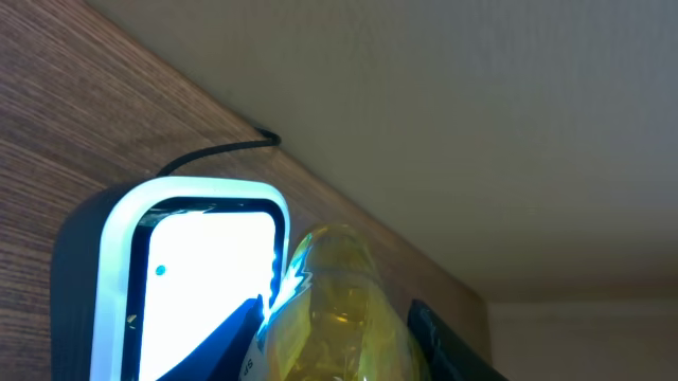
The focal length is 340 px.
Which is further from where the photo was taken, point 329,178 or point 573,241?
point 573,241

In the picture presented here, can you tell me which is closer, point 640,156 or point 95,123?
point 95,123

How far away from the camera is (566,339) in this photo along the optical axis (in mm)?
605

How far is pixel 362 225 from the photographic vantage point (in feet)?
1.332

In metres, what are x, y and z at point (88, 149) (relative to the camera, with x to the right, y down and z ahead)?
(-0.137, -0.022, 0.189)

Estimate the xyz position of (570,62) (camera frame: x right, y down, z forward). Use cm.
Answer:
(14.1, -7.6, 20.4)

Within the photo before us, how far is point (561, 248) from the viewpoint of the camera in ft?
1.440

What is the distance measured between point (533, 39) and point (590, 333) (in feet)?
2.009

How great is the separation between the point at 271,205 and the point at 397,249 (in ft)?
1.075

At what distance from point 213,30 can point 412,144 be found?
6.79 inches

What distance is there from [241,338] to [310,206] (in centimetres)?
26.5

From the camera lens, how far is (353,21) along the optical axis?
7.79 inches

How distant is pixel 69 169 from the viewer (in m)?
0.179

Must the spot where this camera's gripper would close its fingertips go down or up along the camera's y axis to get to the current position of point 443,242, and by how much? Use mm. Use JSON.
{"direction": "down", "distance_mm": 38}

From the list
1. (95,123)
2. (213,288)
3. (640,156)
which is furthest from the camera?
(640,156)

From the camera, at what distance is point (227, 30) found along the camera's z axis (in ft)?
0.699

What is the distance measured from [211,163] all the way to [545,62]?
230 mm

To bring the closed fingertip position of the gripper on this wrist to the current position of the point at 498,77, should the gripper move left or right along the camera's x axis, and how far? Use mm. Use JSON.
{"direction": "right", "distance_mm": 105}

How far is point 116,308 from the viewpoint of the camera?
0.368 feet

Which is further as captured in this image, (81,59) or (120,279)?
(81,59)

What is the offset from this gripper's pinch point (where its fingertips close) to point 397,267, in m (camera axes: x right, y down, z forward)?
(0.082, 0.068, 0.359)

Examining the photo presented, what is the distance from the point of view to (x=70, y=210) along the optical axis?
17.6 centimetres

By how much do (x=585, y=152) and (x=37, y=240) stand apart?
363 millimetres

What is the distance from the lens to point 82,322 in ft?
0.362

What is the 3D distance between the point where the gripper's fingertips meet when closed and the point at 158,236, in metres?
0.072

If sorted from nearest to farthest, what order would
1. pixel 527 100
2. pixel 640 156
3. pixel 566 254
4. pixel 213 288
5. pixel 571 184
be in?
1. pixel 213 288
2. pixel 527 100
3. pixel 640 156
4. pixel 571 184
5. pixel 566 254

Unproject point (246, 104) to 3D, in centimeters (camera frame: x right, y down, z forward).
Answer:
(-7.0, -6.7, 27.0)
